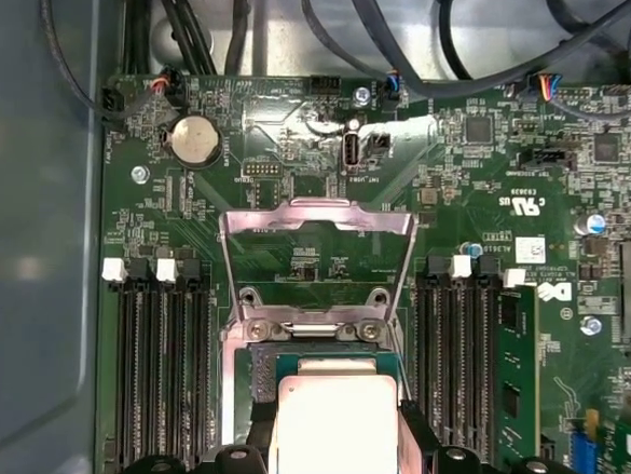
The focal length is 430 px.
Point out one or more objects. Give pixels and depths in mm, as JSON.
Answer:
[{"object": "round coin cell battery", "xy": [194, 140], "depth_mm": 177}, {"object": "metal load plate", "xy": [317, 218], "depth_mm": 127}, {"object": "green motherboard", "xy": [477, 194], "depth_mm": 187}, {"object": "open processor socket", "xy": [293, 369], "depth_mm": 153}]

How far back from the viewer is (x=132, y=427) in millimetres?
173

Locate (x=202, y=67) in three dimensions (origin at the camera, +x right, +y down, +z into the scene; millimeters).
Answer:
(-52, -78, 197)

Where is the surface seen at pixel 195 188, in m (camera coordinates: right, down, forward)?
(-0.051, -0.021, 0.182)

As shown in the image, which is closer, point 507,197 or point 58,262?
point 58,262

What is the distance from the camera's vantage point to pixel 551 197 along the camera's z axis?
7.39 inches

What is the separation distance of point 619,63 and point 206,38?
0.624ft

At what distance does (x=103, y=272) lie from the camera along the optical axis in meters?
0.176

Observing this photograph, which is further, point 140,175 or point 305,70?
point 305,70

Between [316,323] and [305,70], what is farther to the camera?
[305,70]

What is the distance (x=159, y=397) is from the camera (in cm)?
17.5

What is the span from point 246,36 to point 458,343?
169 mm

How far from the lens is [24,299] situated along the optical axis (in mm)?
135

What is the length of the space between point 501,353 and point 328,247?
0.272ft

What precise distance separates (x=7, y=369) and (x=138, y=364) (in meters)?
0.054

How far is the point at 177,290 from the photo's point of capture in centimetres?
17.4

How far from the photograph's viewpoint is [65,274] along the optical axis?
0.158m

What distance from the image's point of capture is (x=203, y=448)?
174 millimetres
